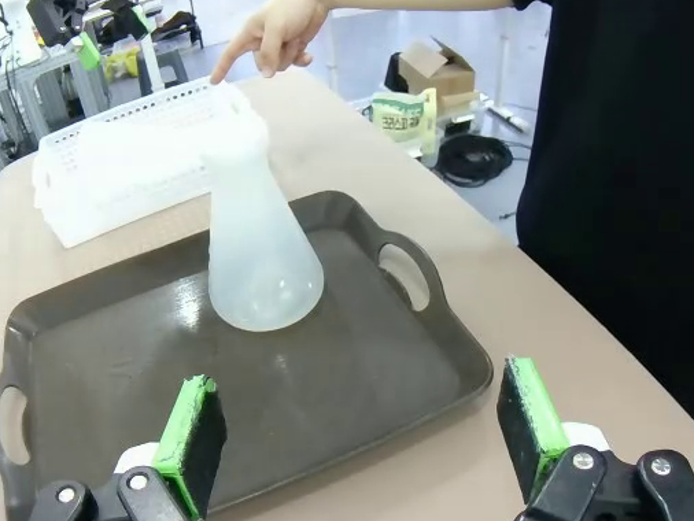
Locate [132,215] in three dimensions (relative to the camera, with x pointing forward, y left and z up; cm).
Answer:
(56.2, 25.9, 5.4)

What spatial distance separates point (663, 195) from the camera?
33.8 centimetres

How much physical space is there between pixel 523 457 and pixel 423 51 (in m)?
2.396

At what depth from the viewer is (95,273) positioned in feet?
1.504

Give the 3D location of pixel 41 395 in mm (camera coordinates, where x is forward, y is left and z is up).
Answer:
(384, 279, -123)

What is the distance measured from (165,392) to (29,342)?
181 millimetres

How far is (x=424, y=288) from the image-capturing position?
1.465 feet

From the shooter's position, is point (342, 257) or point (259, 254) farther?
point (342, 257)

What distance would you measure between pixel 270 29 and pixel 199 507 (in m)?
0.492

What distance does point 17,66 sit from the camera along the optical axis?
171.2 cm

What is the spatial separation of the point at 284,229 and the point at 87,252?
29.6 centimetres

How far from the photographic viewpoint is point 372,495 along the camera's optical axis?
316 mm

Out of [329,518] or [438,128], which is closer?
[329,518]

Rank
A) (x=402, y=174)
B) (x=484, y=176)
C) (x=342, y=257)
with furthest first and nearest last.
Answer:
(x=484, y=176) → (x=402, y=174) → (x=342, y=257)

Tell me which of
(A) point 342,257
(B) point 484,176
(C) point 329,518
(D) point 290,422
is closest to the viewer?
(C) point 329,518

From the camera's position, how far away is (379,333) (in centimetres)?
41.8

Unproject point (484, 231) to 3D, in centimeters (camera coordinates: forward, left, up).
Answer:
(51.3, -14.6, 3.1)

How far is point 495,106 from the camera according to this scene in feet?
8.233

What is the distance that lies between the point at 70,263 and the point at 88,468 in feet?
0.900

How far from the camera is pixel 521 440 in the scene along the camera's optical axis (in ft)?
0.353

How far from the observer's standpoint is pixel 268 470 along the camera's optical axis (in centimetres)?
33.0

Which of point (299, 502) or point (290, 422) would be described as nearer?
point (299, 502)

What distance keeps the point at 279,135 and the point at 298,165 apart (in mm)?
98
